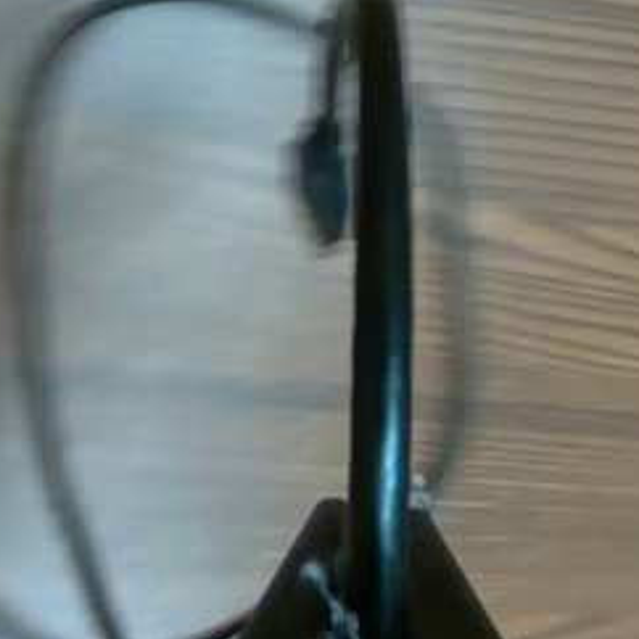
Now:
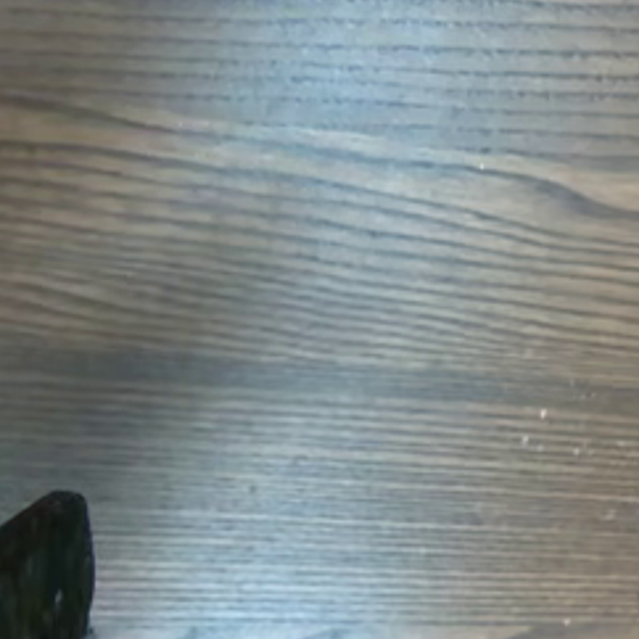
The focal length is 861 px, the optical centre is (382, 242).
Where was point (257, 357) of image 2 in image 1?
[119, 365]
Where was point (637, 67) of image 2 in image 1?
[494, 105]
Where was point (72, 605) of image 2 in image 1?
on the gripper
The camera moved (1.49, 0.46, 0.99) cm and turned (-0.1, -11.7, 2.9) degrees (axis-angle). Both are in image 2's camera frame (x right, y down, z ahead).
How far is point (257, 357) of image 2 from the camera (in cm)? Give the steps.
In image 1: (119, 365)
Lens distortion: small
With the camera's turn undone = (119, 365) rotated by (0.1, 11.7, -2.9) degrees = (308, 367)
Shift in x = 308 - 257 = 51 px
Pixels from centre = 308 - 382 = -74 px
Depth = (focal length × move right - pixels from centre × move ahead) / shift = (861 × 1.49 - (-74) × 0.99) / 51 = (1282.89 - (-73.26)) / 51 = 1356.15 / 51 = 26.6 cm
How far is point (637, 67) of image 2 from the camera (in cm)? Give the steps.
In image 1: (494, 105)
Lens distortion: small
With the camera's turn undone = (494, 105) rotated by (0.1, 11.7, -2.9) degrees = (673, 86)
Shift in x = 673 - 637 = 36 px
Pixels from centre = 673 - 382 = 291 px
Depth = (focal length × move right - pixels from centre × move ahead) / shift = (861 × 1.49 - 291 × 0.99) / 36 = (1282.89 - 288.09) / 36 = 994.8 / 36 = 27.6 cm
